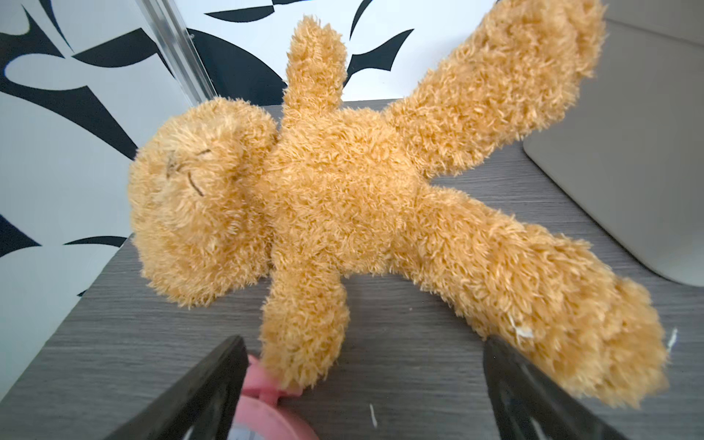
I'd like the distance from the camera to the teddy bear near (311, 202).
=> 14.6cm
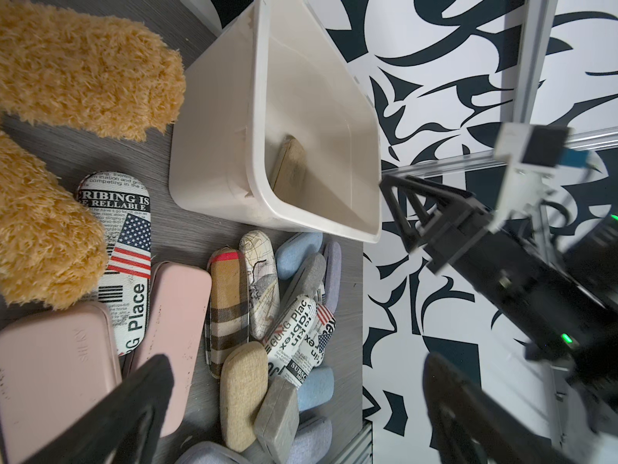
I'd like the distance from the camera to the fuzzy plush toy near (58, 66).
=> 15.1cm
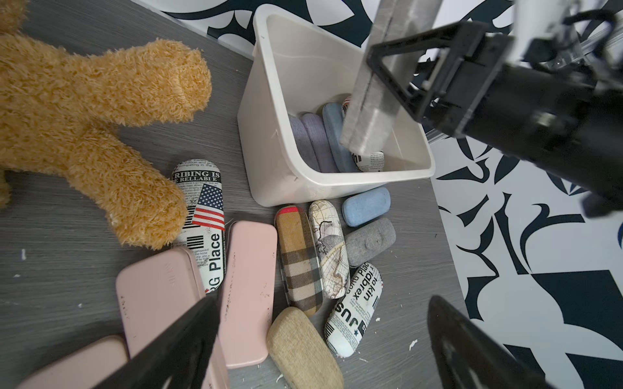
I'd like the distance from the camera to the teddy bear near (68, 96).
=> 20.0cm
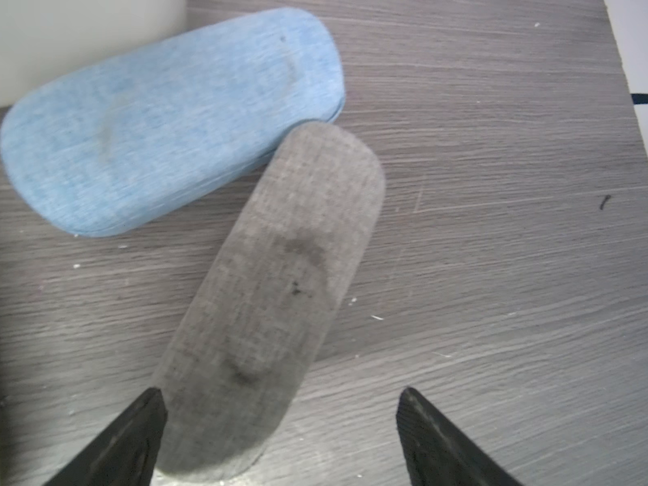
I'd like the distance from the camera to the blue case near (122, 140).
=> 10.7cm
